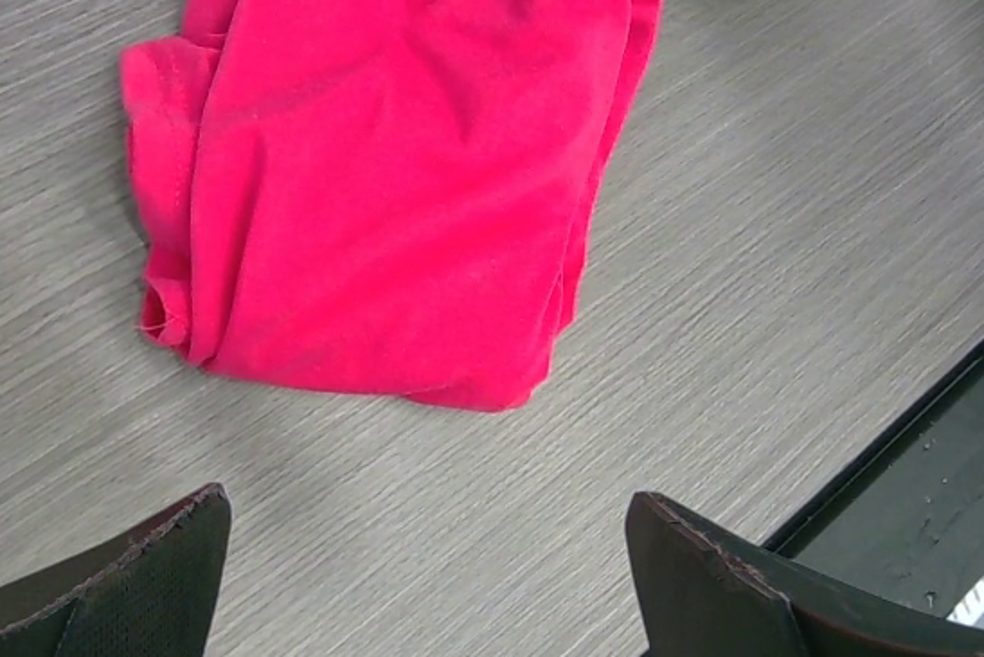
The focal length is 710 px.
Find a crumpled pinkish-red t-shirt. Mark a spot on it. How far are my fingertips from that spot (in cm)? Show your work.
Where the fingertips would meet: pixel (433, 501), depth ≈ 14.9 cm
Crumpled pinkish-red t-shirt: pixel (394, 179), depth ≈ 24.8 cm
Ahead = object depth - fingertip depth = 24.8 - 14.9 = 9.9 cm
Right of the fingertips ≈ -1.6 cm
Down from the fingertips ≈ -10.1 cm
Distance = sqrt(ahead^2 + right^2 + down^2) = sqrt(9.9^2 + (-1.6)^2 + (-10.1)^2) = 14.2 cm
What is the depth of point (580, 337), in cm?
33.2
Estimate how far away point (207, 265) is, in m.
0.236
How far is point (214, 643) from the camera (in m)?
0.276
